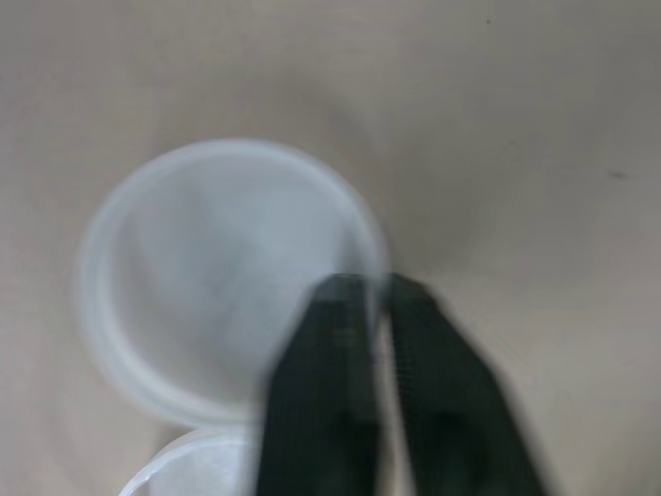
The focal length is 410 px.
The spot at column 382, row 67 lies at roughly 3.8 in from the camera.
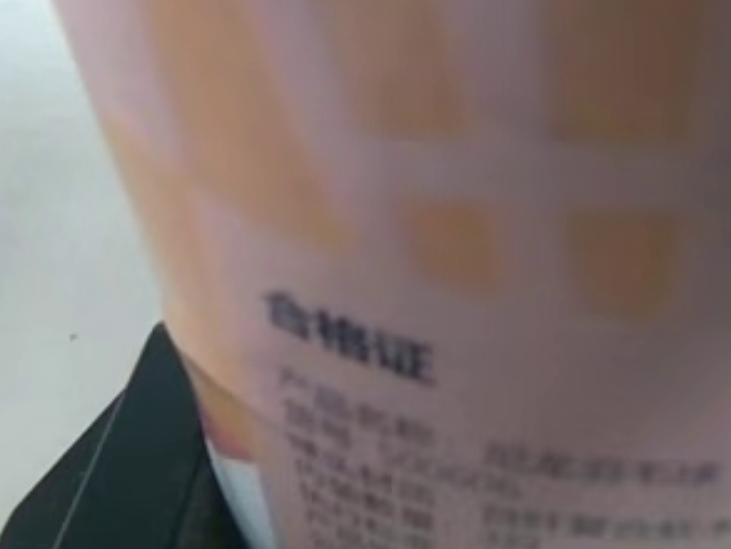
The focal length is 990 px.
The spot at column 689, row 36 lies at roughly 1.6 in from the camera.
